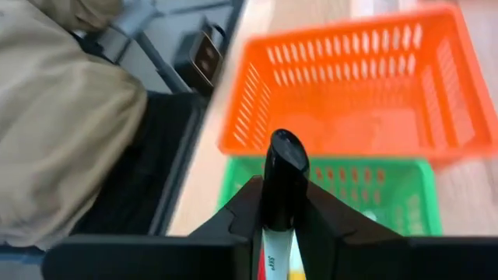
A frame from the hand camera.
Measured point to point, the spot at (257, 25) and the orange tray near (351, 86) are fifteen centimetres apart.
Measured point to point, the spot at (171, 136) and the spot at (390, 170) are forty-three centimetres apart.
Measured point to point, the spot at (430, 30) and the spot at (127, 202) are forty-eight centimetres apart.
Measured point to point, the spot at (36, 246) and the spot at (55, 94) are thirty-three centimetres apart.
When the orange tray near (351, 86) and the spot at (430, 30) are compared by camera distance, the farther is the orange tray near (351, 86).
